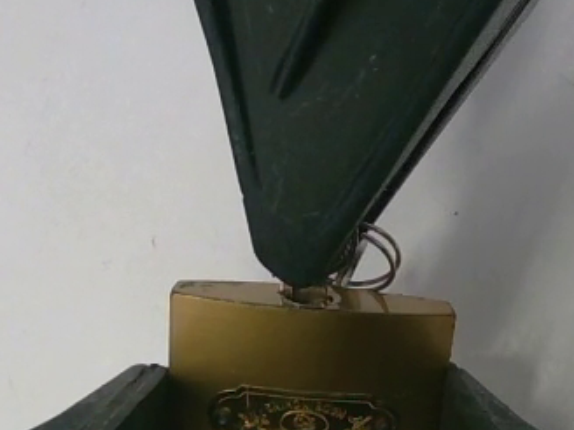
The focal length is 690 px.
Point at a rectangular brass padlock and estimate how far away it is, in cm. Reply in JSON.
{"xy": [308, 404], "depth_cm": 13.2}
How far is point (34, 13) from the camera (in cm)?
29.5
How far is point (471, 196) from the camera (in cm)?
20.9
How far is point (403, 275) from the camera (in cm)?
21.3
